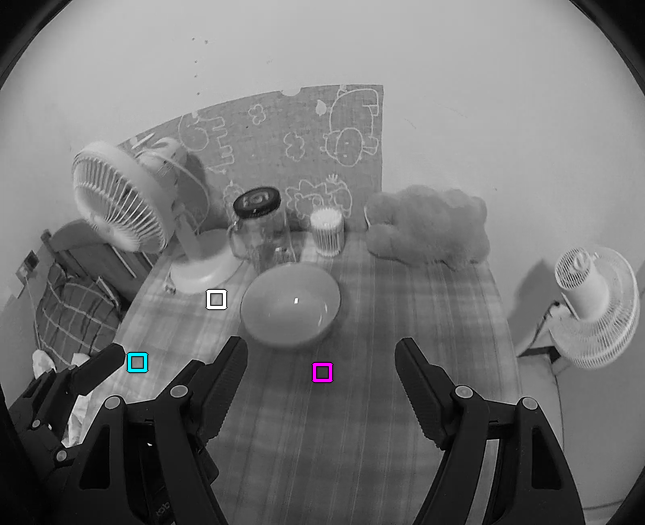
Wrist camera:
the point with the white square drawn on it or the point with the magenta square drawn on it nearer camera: point with the magenta square drawn on it
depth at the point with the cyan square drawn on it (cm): 32.8
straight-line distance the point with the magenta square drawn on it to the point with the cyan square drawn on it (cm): 32.4
